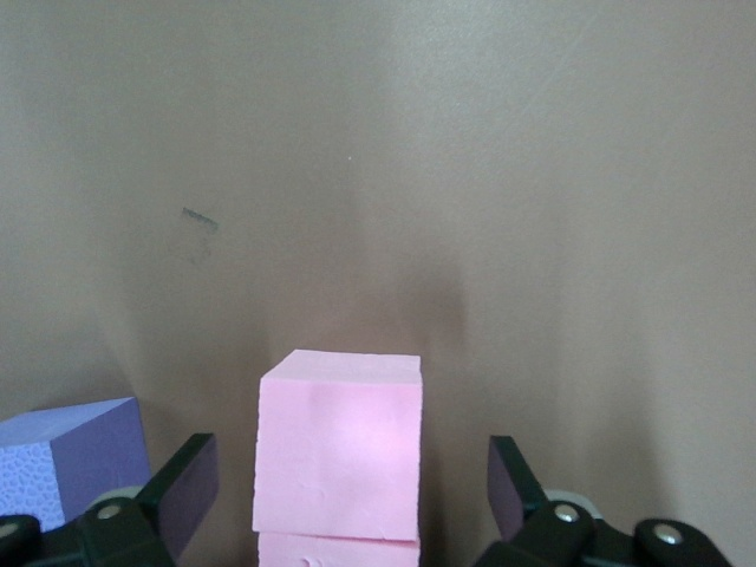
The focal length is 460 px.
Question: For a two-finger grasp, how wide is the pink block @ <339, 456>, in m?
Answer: I'd say 0.060 m.

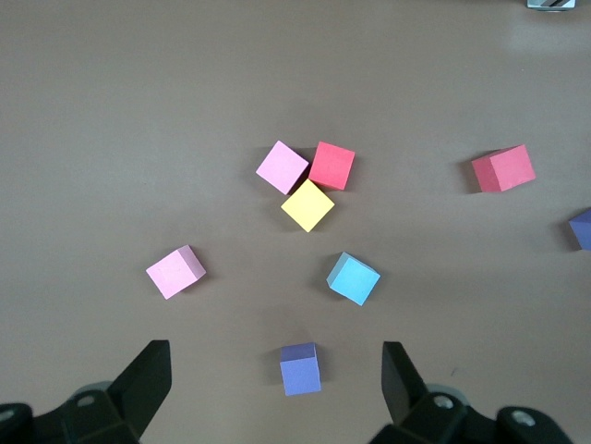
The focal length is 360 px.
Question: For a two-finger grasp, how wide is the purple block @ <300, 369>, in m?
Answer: I'd say 0.064 m.

